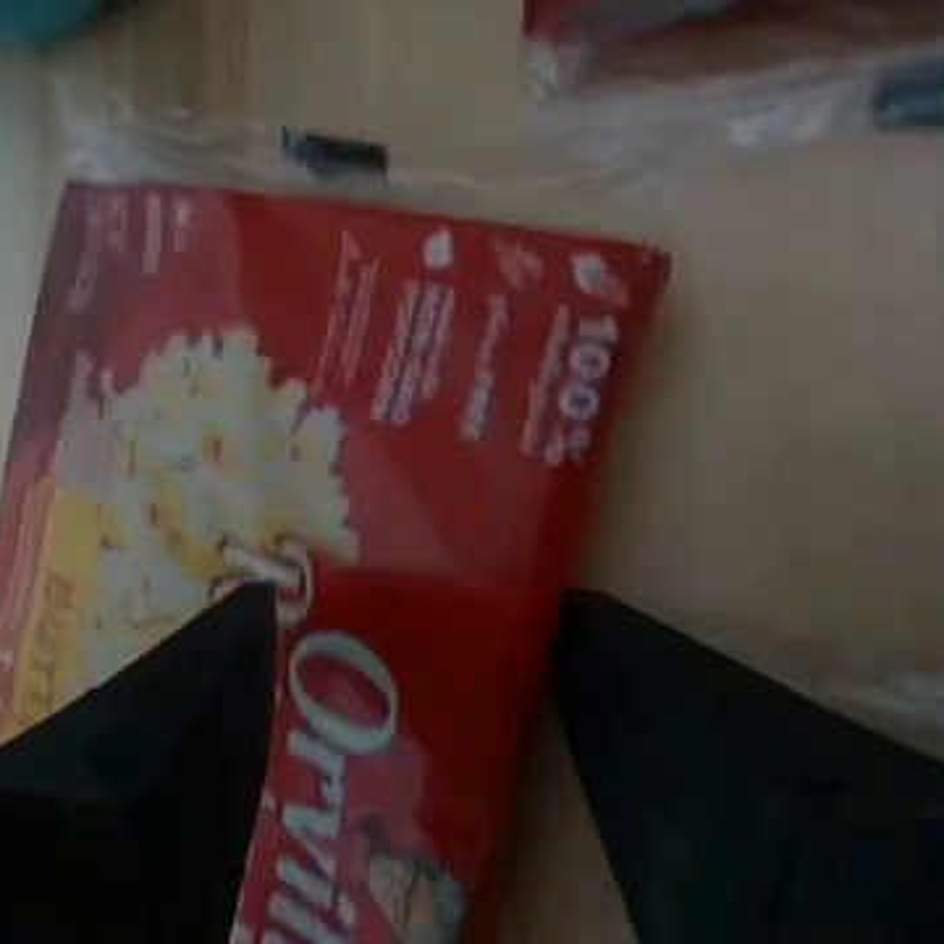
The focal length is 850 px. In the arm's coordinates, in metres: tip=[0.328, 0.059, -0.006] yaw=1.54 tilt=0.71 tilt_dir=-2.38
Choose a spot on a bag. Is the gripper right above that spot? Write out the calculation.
Bag: at (295, 604)
Going straight down, the gripper lands at: (433, 627)
Gap right in the picture ≈ -0.013 m
Gap up in the picture ≈ 0.003 m
Picture right, in the arm's axes = (cos(yaw), sin(yaw)) = (cos(1.54), sin(1.54)) = (0.031, 1.000)
Picture up, in the arm's axes = (-sin(yaw), cos(yaw)) = (-1.000, 0.031)
Move = gap right · picture right + gap up · picture up = -0.013 · (0.031, 1.000) + 0.003 · (-1.000, 0.031) = (-0.003, -0.013) m
Goal = tip + move = (0.328, 0.059) + (-0.003, -0.013) = (0.325, 0.046) m
Distance to move = √((-0.003)² + (-0.013)²) = 0.013 m
Lined up (within 0.02 m)? 0.013 < 0.02, so yes
